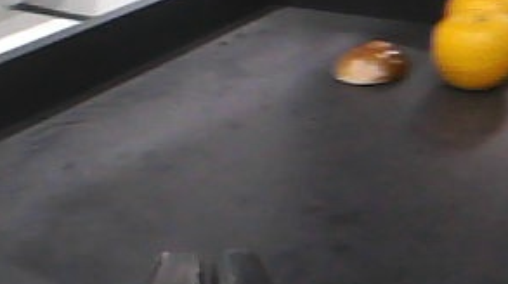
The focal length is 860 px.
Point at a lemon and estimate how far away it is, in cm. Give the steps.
Location: (475, 44)
Edges: (477, 11), (477, 89)
Apparent size = 89 - 11 = 78 px
Actual size ≈ 7.7 cm
Distance from the camera = focal length * actual size / apparent size = 860 * 7.7 / 78 = 84.9 cm
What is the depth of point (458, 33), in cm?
82.7
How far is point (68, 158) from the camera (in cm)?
78.2
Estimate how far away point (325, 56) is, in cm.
97.1
